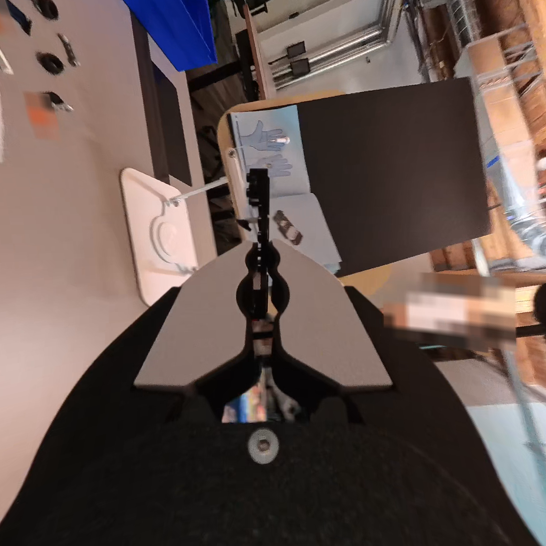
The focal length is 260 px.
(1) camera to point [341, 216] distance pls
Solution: around 42.9 cm
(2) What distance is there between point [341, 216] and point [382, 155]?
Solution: around 12.6 cm
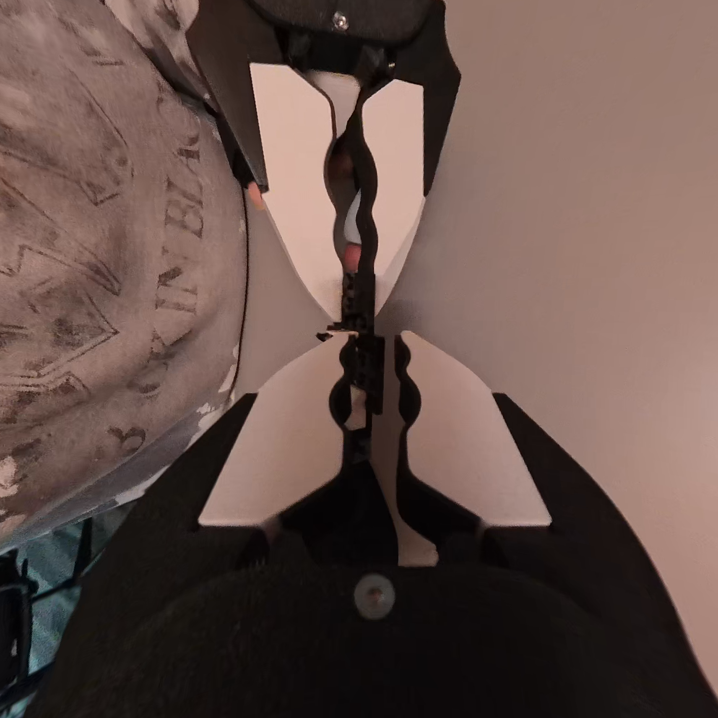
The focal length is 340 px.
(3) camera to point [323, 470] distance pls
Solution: around 7.3 cm
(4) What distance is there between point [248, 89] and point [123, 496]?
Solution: around 32.8 cm
